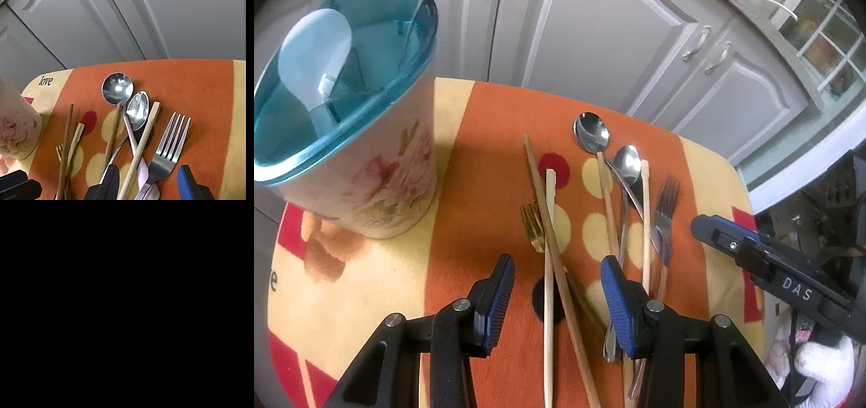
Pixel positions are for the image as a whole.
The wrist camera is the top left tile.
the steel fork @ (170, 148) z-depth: 165 millimetres
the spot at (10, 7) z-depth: 608 millimetres
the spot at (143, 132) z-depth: 183 millimetres
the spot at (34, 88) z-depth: 384 millimetres
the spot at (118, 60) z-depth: 719 millimetres
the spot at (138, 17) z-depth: 506 millimetres
